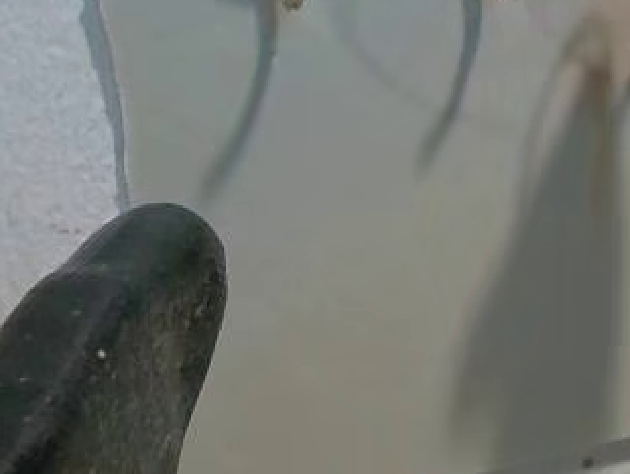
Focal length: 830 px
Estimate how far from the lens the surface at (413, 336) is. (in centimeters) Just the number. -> 26.6
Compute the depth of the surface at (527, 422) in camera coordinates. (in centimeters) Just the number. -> 28.3
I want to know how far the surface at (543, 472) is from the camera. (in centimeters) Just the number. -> 29.1
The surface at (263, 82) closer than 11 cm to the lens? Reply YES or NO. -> NO
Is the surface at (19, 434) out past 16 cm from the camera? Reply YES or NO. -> NO
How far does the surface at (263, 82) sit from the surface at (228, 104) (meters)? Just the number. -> 0.012
